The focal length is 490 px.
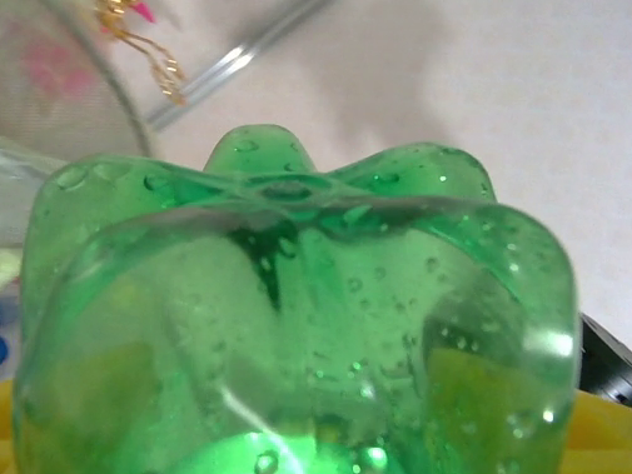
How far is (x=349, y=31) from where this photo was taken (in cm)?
85.7

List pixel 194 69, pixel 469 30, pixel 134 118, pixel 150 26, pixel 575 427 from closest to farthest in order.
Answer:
pixel 575 427
pixel 134 118
pixel 150 26
pixel 469 30
pixel 194 69

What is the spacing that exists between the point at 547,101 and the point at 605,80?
0.082 metres

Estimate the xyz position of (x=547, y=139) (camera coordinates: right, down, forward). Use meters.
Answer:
(0.350, -0.149, 0.760)

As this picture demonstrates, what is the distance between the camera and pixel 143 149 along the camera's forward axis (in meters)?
0.406

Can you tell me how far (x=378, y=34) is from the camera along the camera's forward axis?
2.766 ft

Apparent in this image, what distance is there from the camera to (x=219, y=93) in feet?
2.997

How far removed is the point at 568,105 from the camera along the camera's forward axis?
29.72 inches

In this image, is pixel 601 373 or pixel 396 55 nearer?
pixel 601 373

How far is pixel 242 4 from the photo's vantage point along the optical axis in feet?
2.624

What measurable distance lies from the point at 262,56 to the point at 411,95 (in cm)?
28.7

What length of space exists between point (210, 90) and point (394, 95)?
1.128 ft

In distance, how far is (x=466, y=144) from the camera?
31.13 inches

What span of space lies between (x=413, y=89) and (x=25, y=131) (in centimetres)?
60.0

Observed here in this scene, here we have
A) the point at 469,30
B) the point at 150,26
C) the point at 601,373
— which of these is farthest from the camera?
the point at 469,30

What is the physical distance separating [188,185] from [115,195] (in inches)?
0.45

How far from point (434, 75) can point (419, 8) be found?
0.124 metres

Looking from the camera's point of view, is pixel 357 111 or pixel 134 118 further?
pixel 357 111

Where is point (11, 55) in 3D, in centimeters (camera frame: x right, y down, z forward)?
(-26.5, -15.8, 40.1)

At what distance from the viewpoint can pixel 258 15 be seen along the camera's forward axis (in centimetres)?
84.9

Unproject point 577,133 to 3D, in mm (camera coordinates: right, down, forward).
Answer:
(389, -156, 749)

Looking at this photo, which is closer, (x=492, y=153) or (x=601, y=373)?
(x=601, y=373)

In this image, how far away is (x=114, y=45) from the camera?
0.723 m
